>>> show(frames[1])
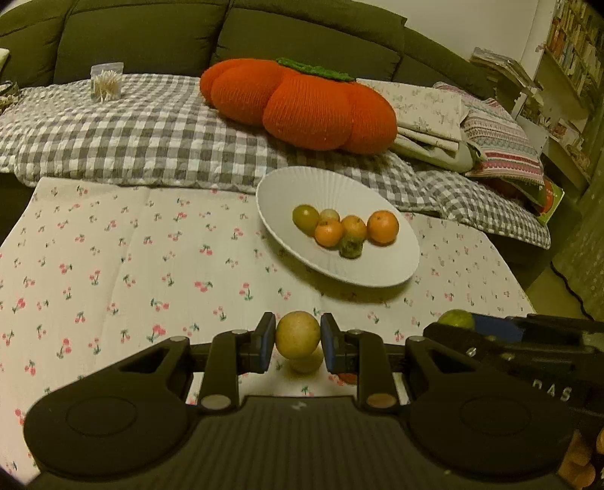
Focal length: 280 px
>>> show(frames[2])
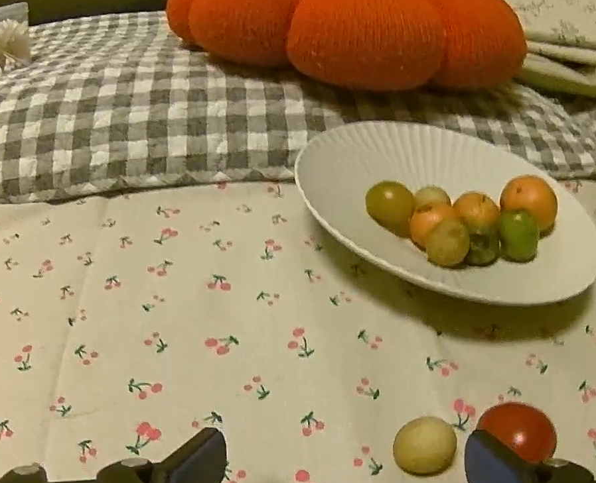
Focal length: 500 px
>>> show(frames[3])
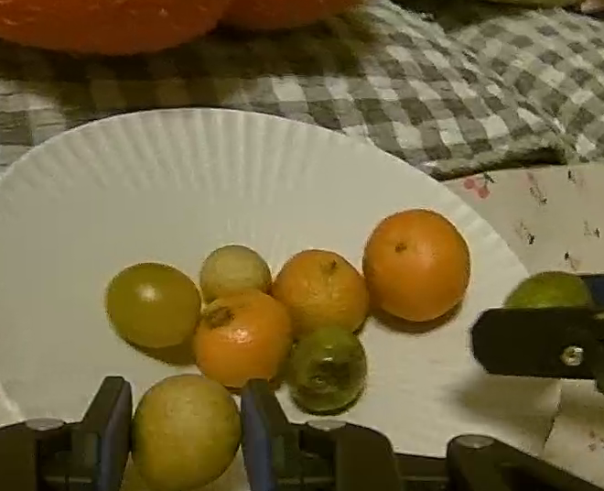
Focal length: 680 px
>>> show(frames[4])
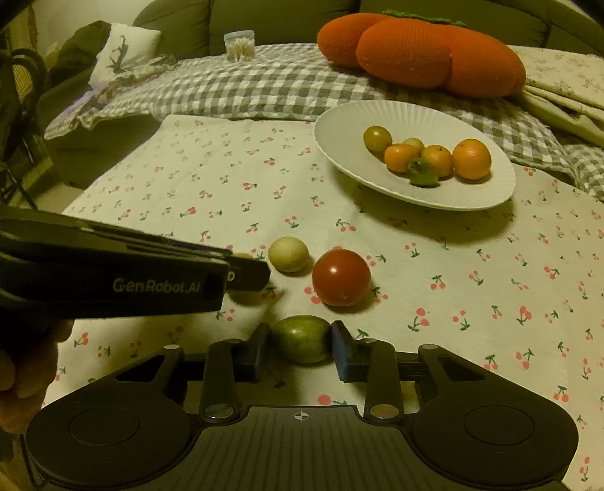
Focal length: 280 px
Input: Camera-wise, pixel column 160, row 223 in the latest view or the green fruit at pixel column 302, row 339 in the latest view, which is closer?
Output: It's the green fruit at pixel column 302, row 339 in the latest view.
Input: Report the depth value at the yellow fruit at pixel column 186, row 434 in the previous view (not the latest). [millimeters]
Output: 139 mm.
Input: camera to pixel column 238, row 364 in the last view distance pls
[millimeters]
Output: Its depth is about 91 mm.
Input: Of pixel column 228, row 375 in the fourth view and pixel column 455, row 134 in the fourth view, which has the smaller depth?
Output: Pixel column 228, row 375 in the fourth view is nearer.
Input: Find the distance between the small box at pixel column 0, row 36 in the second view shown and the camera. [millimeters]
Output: About 449 mm from the camera.
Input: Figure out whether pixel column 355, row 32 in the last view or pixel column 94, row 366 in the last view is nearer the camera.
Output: Closer: pixel column 94, row 366 in the last view
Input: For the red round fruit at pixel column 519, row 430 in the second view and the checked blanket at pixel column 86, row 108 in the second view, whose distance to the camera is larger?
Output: The checked blanket is deeper.
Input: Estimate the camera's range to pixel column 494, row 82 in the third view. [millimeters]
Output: Estimated at 417 mm.
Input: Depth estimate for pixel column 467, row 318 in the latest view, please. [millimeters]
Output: Its depth is about 158 mm.
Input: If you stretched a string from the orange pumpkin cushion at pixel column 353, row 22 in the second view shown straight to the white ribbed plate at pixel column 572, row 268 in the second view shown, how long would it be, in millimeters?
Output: I'd say 234 mm.
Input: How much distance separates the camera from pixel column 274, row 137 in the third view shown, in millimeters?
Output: About 300 mm.
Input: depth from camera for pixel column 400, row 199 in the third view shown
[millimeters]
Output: Maybe 296 mm.
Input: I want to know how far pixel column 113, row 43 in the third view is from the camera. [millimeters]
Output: Estimated at 267 mm.
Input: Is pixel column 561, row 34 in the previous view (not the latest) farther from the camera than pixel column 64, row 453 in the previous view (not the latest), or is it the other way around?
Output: Pixel column 561, row 34 in the previous view (not the latest) sits farther back.
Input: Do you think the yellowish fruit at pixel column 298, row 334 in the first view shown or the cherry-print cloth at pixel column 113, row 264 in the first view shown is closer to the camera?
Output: The nearer one is the yellowish fruit.
